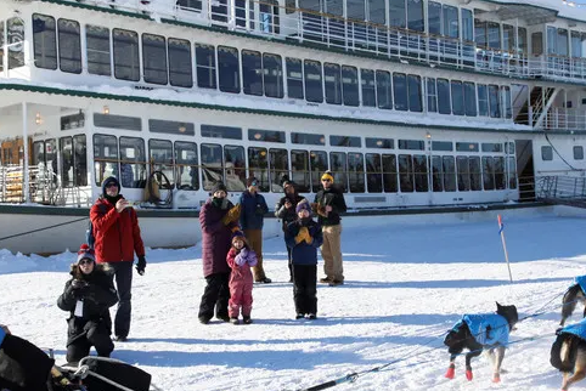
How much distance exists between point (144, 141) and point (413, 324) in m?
10.9

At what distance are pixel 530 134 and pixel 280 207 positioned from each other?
20.5 metres

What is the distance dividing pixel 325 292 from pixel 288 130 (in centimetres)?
1072

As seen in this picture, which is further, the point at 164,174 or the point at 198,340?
the point at 164,174

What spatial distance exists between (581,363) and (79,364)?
3670mm

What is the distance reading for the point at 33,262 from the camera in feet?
47.7

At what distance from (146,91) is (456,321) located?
11091mm

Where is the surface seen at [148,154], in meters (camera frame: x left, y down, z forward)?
(3.30, -0.92, 18.28)

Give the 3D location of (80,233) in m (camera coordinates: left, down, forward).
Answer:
(4.35, 0.79, 16.25)

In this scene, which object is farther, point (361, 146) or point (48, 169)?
point (361, 146)

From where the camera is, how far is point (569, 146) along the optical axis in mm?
30341

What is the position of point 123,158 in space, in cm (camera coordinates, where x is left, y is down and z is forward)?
(379, -81, 1781)

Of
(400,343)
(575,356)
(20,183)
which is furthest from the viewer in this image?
(20,183)

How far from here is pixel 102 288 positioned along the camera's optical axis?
21.2ft

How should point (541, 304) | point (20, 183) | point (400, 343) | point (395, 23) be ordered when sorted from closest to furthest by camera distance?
point (400, 343) → point (541, 304) → point (20, 183) → point (395, 23)

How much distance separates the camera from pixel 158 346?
7.74m

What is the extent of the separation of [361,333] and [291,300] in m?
2.27

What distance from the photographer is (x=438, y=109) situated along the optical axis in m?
26.5

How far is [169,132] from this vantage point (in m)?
18.7

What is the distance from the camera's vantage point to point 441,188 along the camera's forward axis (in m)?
26.2

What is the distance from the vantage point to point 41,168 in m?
18.1

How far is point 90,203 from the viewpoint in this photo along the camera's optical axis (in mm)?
16563

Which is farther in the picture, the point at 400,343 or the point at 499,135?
the point at 499,135
